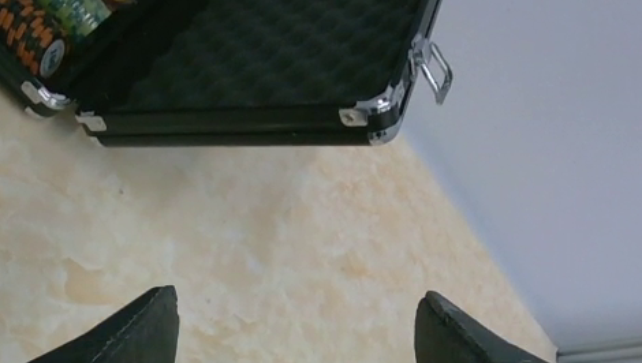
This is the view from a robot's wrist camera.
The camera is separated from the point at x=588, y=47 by 27 inches.
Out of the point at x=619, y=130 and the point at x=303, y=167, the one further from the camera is the point at x=619, y=130.
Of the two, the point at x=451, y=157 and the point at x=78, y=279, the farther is the point at x=451, y=157.
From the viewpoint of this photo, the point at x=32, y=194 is 15 inches away.
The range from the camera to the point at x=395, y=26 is 14 inches.
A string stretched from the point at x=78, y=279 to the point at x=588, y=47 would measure 23 inches.
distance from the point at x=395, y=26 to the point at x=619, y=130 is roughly 20 inches
